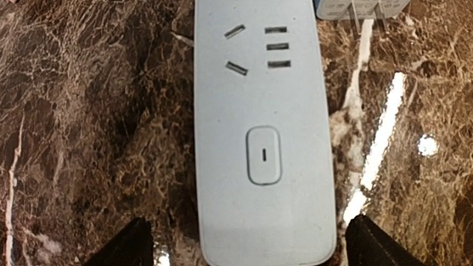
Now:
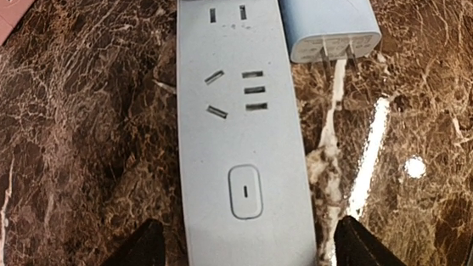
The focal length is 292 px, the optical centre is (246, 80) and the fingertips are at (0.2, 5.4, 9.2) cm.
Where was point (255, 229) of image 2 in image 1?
[272, 196]
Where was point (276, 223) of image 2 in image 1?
[295, 191]
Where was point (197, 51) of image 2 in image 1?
[217, 4]
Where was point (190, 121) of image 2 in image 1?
[207, 78]
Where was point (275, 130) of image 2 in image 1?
[298, 89]
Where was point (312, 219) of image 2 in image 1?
[332, 187]
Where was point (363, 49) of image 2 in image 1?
[391, 9]
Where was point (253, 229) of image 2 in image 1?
[270, 196]
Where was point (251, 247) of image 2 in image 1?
[267, 216]
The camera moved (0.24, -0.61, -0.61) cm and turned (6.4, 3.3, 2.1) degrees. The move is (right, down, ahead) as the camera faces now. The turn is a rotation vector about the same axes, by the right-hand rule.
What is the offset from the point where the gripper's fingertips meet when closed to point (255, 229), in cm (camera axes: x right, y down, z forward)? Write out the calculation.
In image 1: (272, 196)
Lens distortion: too large to triangulate
Depth by eye ≈ 8.7 cm
Right of the camera ≈ 0.3 cm
Down from the camera ≈ 4.9 cm
From the fingertips = (right, down, depth) - fingertips = (0.3, 4.9, 8.7) - (0.2, 5.4, 9.2) = (0.1, -0.5, -0.5) cm
Between the fingers? yes
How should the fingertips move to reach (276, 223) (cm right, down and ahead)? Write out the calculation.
In image 1: (295, 191)
Lens distortion: too large to triangulate
Depth by eye ≈ 8.8 cm
Right of the camera ≈ 1.0 cm
Down from the camera ≈ 4.7 cm
From the fingertips = (right, down, depth) - fingertips = (1.0, 4.7, 8.8) - (0.2, 5.4, 9.2) = (0.8, -0.7, -0.4) cm
Between the fingers? yes
